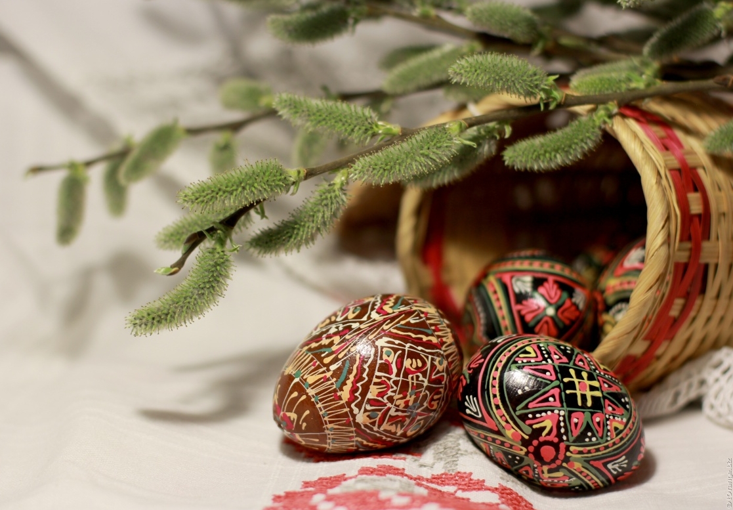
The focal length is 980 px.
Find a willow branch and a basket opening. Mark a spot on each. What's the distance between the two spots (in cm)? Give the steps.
Willow branch: pixel (188, 130), depth ≈ 34.6 cm
Basket opening: pixel (533, 210), depth ≈ 39.0 cm
Difference in the image plane ≈ 13.2 cm
Depth difference = 39.0 - 34.6 = 4.4 cm
Distance = √(difference in the image plane² + depth difference²) = √(13.2² + 4.4²) = 13.9 cm
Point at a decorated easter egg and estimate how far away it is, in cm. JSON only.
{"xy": [550, 414], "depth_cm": 25.4}
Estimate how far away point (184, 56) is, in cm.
39.8
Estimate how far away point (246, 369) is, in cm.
33.0
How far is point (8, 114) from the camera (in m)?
0.382
